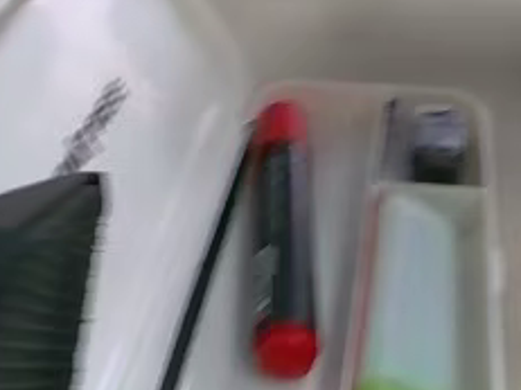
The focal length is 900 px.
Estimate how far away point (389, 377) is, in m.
0.212
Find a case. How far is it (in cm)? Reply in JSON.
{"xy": [104, 68], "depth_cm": 26.3}
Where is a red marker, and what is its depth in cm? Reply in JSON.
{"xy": [285, 312], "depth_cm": 23.4}
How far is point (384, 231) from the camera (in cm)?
26.3
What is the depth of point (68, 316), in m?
0.091
